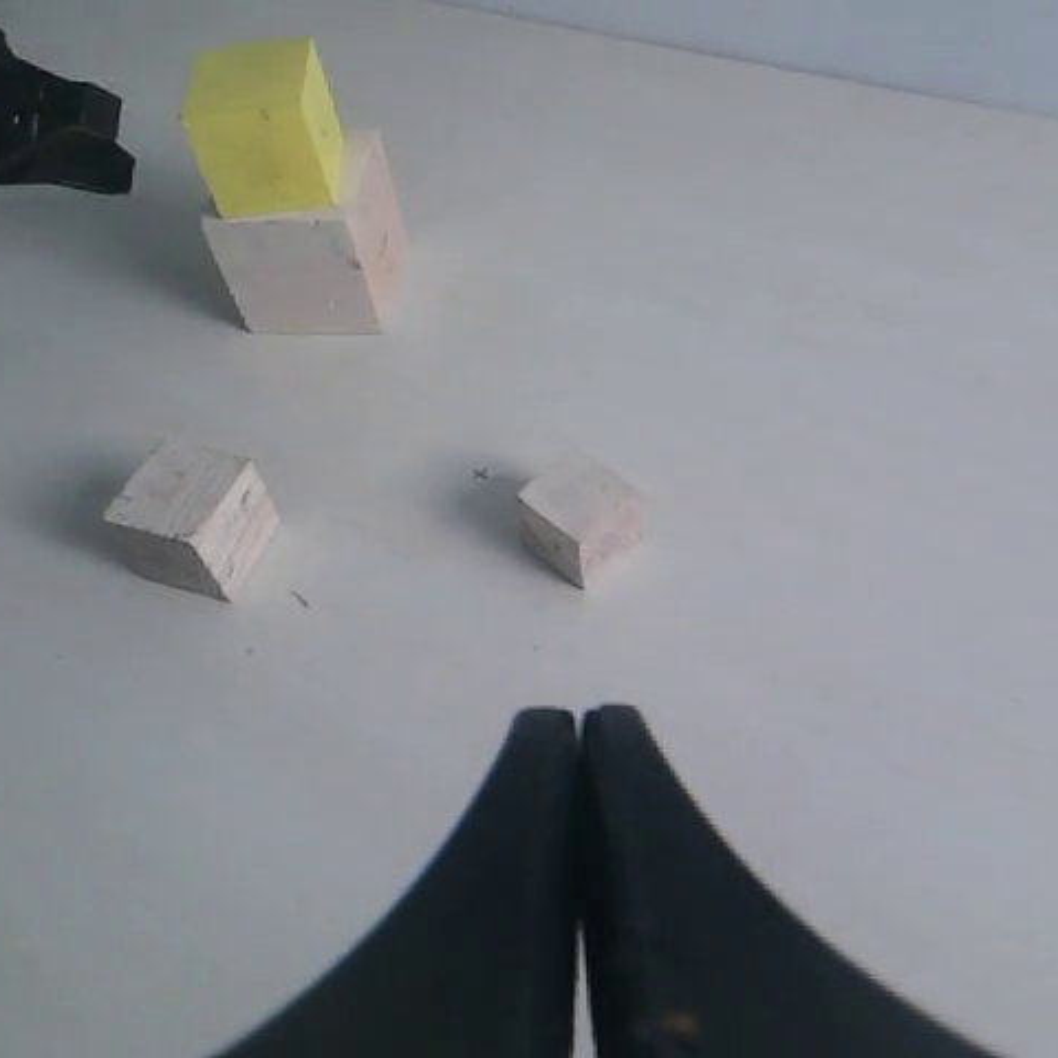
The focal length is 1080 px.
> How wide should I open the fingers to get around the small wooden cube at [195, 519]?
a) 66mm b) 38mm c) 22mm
a
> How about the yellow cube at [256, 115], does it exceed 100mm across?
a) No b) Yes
a
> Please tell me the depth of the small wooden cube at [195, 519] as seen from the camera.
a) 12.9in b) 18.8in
b
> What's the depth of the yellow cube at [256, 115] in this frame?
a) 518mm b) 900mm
a
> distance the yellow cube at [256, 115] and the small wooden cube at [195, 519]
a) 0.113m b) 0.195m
b
